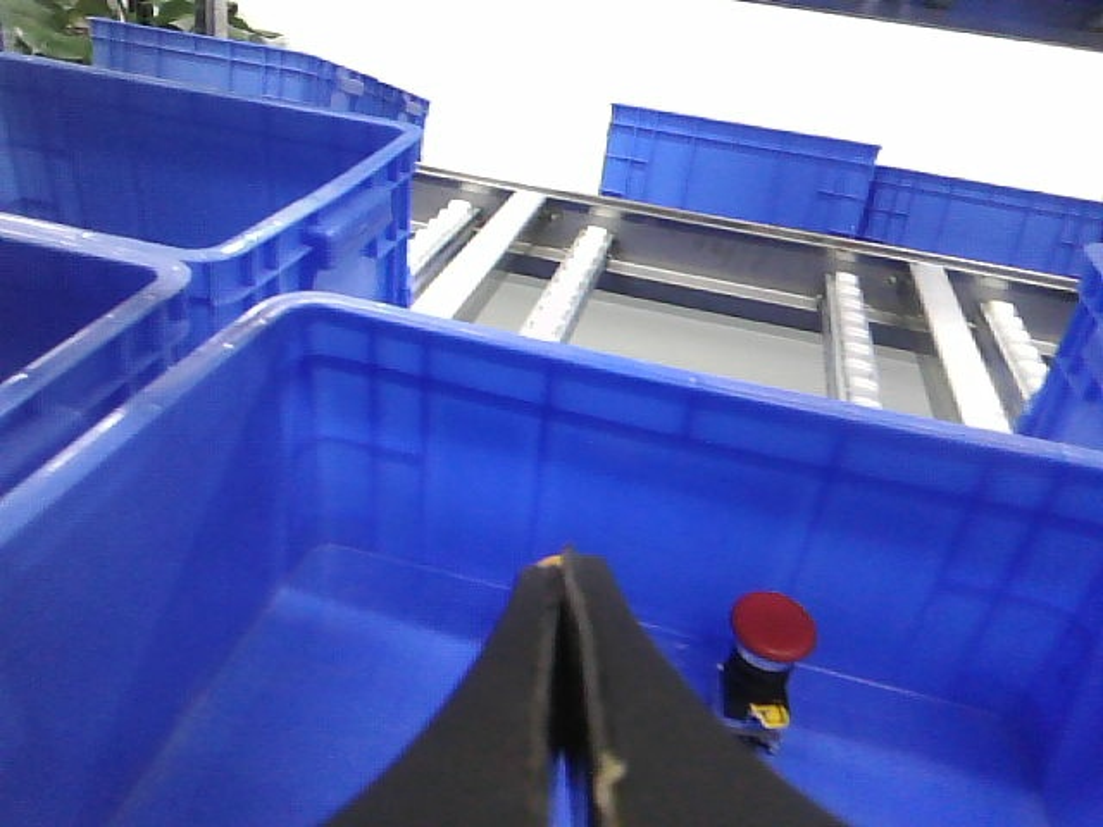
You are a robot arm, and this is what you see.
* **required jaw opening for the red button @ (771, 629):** 1.4 in
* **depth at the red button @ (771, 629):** 14.6 in
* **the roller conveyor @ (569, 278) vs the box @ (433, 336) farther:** the roller conveyor
